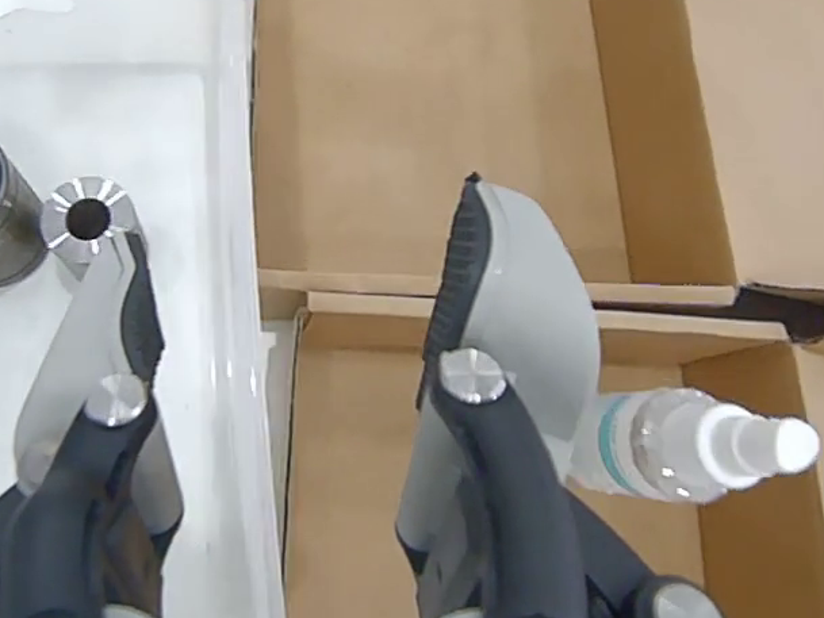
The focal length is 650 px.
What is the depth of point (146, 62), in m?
0.341
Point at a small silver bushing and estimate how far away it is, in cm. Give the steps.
Location: (84, 214)
Edges: (49, 248), (122, 190)
Size in the image = sqrt((122 - 49)^2 + (248 - 190)^2) = 93 px
Real size: about 3.7 cm
Distance = focal length * real size / size in the image = 650 * 3.7 / 93 = 25.9 cm
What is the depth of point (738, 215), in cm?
29.1
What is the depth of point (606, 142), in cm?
36.7
